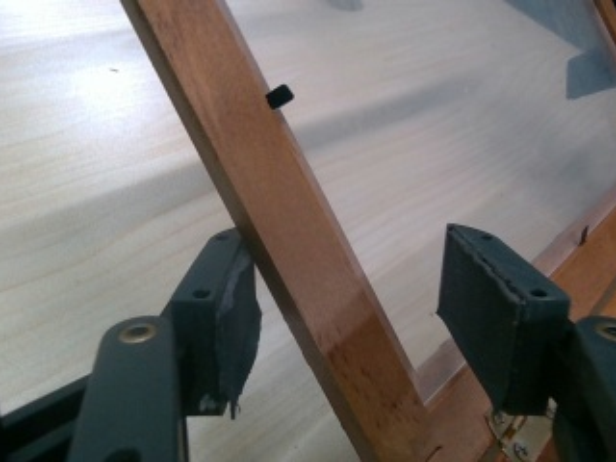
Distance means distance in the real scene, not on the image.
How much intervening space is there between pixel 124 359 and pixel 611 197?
0.20 metres

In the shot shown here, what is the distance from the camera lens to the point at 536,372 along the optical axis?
6.7 centimetres

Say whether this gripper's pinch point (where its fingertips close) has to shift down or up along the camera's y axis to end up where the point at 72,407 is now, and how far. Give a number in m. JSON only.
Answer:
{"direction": "down", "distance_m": 0.018}

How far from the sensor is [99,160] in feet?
0.62

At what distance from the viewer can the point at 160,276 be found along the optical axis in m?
0.16

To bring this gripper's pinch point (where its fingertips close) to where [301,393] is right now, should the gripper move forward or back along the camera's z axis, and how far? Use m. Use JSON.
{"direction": "forward", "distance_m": 0.036}

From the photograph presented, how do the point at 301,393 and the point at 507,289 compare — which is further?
the point at 301,393

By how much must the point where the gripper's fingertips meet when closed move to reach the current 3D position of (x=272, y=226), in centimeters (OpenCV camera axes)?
(-1.7, -0.9, -2.7)

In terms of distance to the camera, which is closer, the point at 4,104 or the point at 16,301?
the point at 16,301

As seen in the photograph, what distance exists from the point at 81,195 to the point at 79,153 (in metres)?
0.03

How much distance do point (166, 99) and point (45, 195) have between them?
85 mm

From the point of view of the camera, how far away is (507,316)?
0.222ft

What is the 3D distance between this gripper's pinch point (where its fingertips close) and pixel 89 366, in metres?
0.09

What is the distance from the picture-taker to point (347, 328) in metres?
0.09

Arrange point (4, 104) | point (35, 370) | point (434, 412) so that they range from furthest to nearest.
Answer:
point (4, 104) → point (35, 370) → point (434, 412)

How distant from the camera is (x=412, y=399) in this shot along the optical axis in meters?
0.09

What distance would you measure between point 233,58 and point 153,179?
0.11 m

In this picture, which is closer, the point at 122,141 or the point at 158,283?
the point at 158,283

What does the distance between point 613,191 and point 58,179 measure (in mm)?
239

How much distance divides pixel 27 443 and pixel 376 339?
0.07 meters

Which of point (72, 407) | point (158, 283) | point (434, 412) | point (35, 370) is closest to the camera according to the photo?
point (72, 407)

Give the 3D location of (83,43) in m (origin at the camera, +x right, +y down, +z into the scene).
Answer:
(-0.128, -0.107, 0.237)

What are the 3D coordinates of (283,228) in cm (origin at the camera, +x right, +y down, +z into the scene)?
(-0.5, -0.1, 8.8)

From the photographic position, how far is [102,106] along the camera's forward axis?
0.691 ft

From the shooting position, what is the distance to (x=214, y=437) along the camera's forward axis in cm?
13.3

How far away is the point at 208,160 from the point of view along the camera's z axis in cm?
8.7

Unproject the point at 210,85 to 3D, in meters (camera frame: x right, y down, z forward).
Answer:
(-0.020, -0.030, 0.087)
